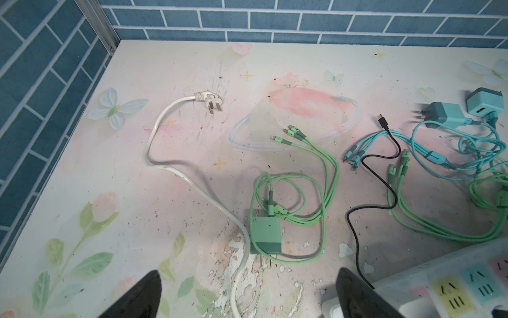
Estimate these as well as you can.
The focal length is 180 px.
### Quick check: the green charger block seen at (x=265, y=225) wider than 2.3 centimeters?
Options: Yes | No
Yes

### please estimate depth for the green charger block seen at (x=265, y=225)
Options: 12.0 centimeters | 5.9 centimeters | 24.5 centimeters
24.5 centimeters

